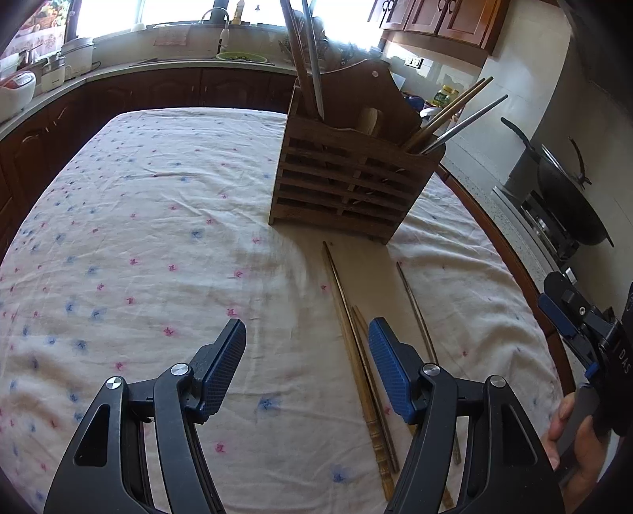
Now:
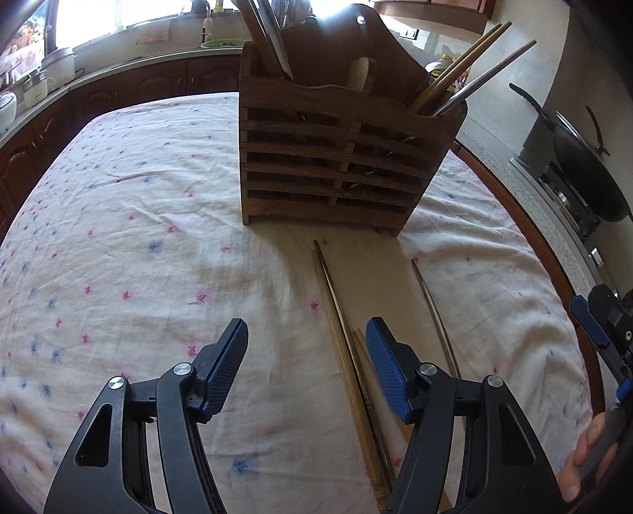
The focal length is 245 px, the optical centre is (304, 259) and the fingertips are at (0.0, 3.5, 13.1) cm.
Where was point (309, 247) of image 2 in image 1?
[319, 246]
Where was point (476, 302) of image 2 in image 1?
[449, 300]
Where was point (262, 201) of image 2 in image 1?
[286, 207]
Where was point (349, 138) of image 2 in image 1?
[357, 167]
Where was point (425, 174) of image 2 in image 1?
[411, 196]
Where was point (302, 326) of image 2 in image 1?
[314, 300]
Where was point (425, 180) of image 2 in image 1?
[410, 201]
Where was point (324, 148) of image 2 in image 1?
[338, 172]
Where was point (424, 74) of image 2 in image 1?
[417, 119]
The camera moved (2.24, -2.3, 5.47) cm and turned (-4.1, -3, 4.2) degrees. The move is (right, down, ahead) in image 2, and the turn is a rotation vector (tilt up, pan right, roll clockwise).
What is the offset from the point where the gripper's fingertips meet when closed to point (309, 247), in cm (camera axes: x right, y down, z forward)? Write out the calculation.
Match in image 1: (319, 246)
Lens distortion: small
Without the rotation = (319, 246) rotated by (4.1, 3, -4.2) degrees = (330, 227)
Disparity in x = 330 - 309 = 21 px
Pixels from centre = 330 - 304 = 26 px
Depth = (focal length × move right - pixels from centre × move ahead) / disparity = (245 × 2.24 - 26 × 5.47) / 21 = (548.8 - 142.22) / 21 = 406.58 / 21 = 19.4 cm
Right of the camera = (x - centre x) × depth / focal length = (309 - 304) × 19.4 / 245 = 0.4 cm
Down from the camera = (y - centre y) × depth / focal length = (247 - 259) × 19.4 / 245 = -1.0 cm
Offset = (right, down, depth) - fingertips = (0.4, -1.0, 19.4) - (0.0, 3.5, 13.1) = (0.4, -4.5, 6.3) cm
Between the fingers? no
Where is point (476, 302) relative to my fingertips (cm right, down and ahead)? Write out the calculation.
Match in image 1: (449, 300)
Lens distortion: too large to triangulate
Estimated depth ≈ 18.3 cm
Right of the camera ≈ 15.9 cm
Down from the camera ≈ 4.0 cm
Offset = (right, down, depth) - fingertips = (15.9, 4.0, 18.3) - (0.0, 3.5, 13.1) = (15.9, 0.5, 5.2) cm
Between the fingers? no
